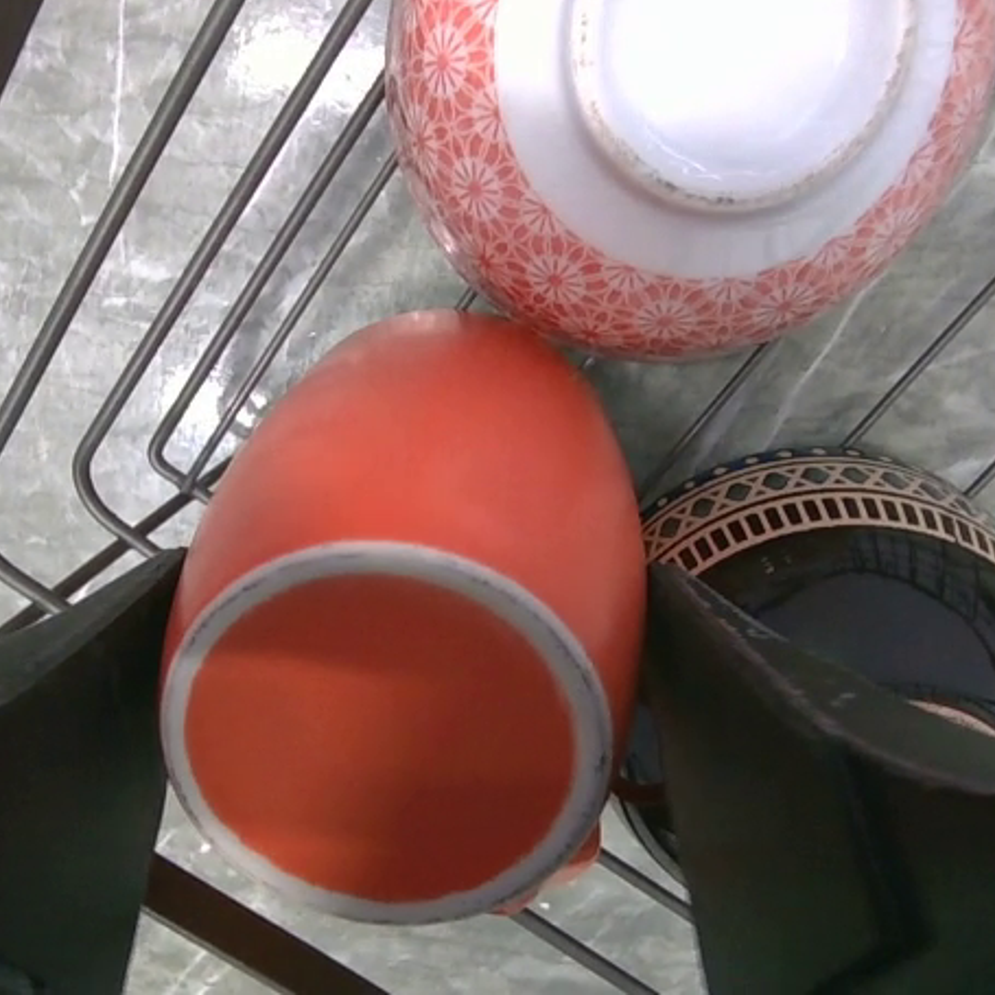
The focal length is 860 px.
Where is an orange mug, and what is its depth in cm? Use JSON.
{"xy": [407, 624], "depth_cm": 10.1}
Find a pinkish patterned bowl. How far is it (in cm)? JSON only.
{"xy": [670, 147], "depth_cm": 12.5}
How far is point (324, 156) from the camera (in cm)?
20.7
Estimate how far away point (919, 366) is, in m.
0.210
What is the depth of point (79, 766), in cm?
9.6
